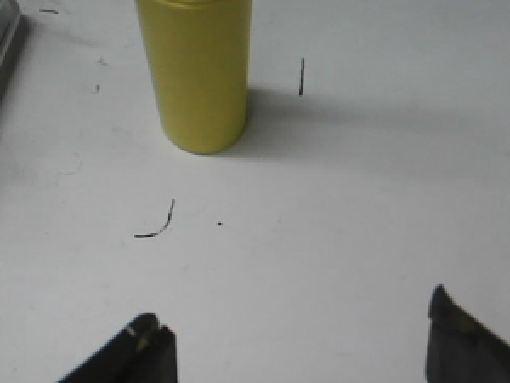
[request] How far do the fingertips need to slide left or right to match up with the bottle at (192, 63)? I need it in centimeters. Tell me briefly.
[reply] Roughly 5.8 centimeters to the left.
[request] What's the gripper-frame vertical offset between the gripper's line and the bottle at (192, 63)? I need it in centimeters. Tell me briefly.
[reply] Offset is 4.5 centimeters up.
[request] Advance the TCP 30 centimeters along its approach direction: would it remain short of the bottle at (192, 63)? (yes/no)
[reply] no
